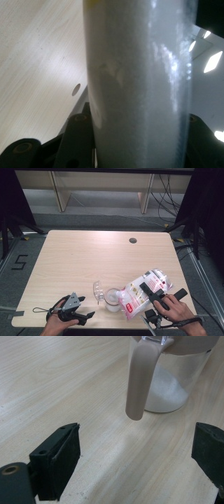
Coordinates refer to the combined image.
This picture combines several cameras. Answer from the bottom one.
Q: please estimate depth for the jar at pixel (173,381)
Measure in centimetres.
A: 14.4 centimetres
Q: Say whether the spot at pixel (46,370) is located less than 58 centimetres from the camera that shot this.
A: Yes
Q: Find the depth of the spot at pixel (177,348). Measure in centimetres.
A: 11.0 centimetres
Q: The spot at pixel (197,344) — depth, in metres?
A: 0.108 metres
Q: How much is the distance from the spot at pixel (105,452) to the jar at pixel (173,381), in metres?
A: 0.097 metres
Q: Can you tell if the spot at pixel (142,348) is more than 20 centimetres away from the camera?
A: No
